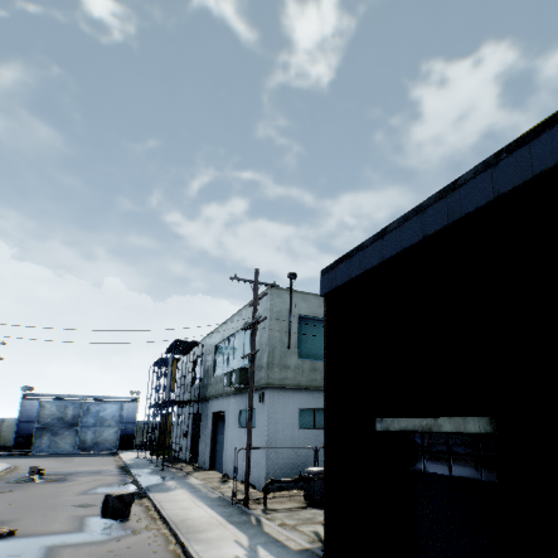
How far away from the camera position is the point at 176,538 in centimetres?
1121

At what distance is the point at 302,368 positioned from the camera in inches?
791

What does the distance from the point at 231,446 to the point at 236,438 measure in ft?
3.33

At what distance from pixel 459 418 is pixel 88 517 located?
1452 centimetres

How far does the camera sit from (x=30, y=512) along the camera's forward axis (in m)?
15.3

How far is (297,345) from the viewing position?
20.6 metres

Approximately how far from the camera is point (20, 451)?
42803 millimetres

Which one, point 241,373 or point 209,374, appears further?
point 209,374

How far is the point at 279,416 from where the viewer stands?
1899 cm

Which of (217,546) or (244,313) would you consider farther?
(244,313)

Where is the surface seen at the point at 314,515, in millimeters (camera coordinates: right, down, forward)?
(1244, 8433, 13267)

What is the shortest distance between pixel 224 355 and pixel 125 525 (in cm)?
1481

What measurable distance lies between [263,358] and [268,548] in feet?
35.1

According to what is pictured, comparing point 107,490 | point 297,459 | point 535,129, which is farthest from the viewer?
point 107,490

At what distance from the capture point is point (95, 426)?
46.1 meters

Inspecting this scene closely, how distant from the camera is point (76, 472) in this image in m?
27.1

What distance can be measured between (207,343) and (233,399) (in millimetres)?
8878

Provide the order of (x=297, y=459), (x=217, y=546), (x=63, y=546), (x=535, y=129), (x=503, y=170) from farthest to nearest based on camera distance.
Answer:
(x=297, y=459) > (x=63, y=546) > (x=217, y=546) > (x=535, y=129) > (x=503, y=170)

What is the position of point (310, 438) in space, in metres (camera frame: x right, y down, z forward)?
(1.59, 8.07, 19.21)

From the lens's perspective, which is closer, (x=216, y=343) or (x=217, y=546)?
(x=217, y=546)

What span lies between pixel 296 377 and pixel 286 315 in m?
3.20

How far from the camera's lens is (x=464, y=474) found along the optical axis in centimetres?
597

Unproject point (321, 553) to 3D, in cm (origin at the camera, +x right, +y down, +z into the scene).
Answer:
(106, 691, 925)
